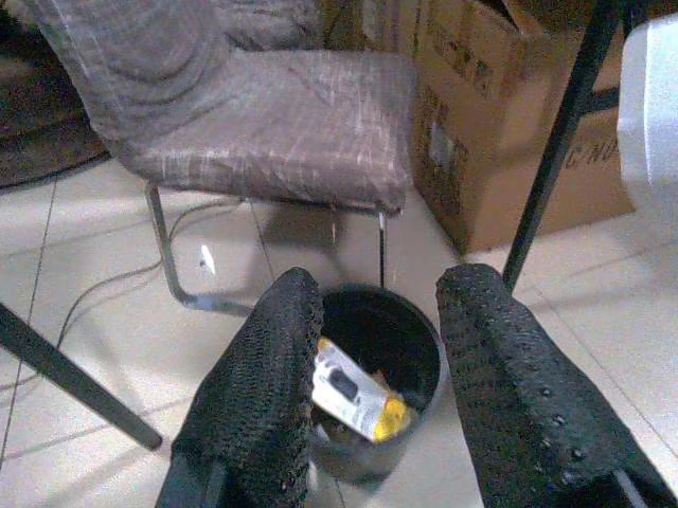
(1) Is there a yellow-and-white packet in this image?
Solution: Yes
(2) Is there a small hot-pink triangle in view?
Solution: No
